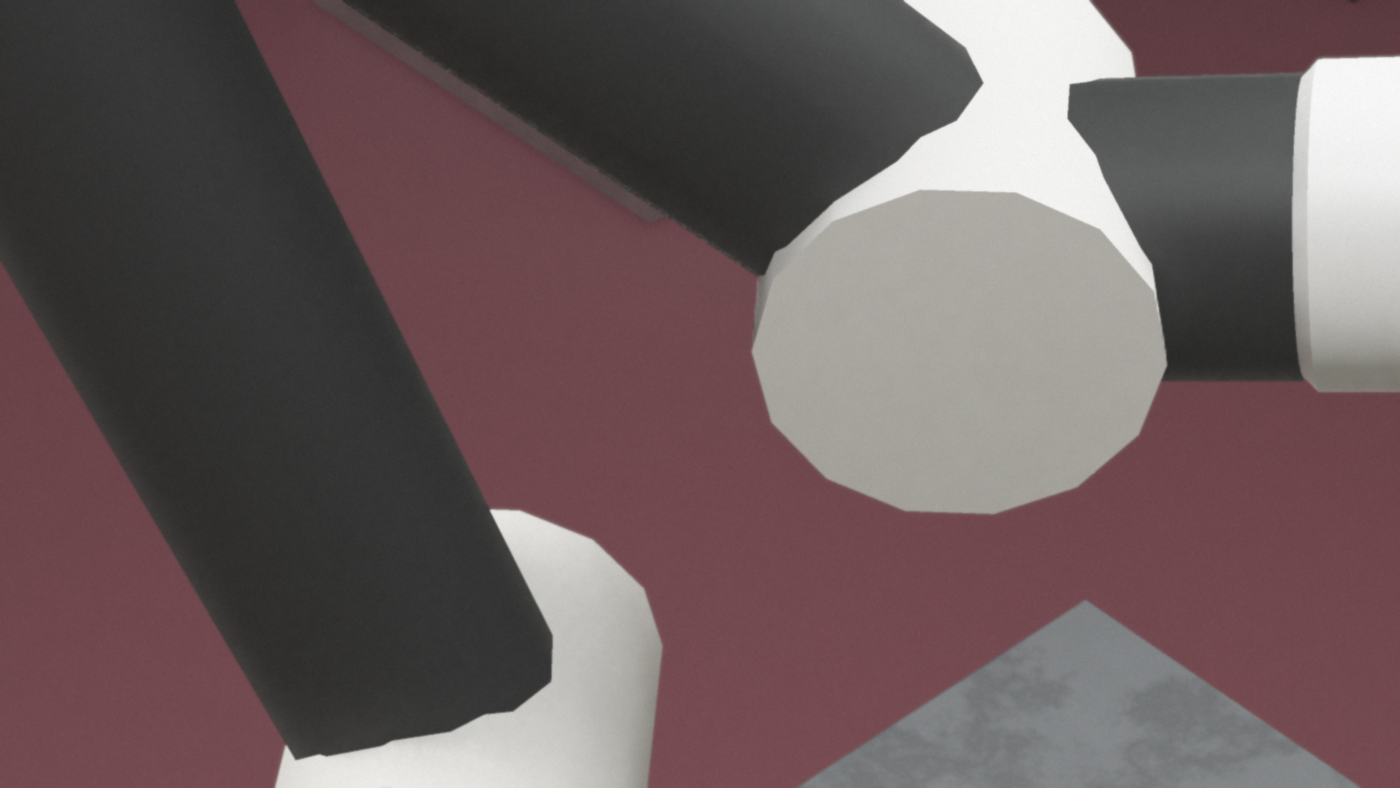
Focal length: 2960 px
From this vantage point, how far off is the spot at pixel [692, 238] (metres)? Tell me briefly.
About 2.39 m from the camera.
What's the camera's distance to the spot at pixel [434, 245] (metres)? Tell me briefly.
It's 2.38 m away.
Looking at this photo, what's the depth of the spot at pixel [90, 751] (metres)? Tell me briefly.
1.93 m from the camera.
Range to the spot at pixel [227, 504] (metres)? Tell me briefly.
It's roughly 0.56 m from the lens.
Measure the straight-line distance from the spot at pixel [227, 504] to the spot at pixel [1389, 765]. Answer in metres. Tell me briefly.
Straight line: 1.48 m.
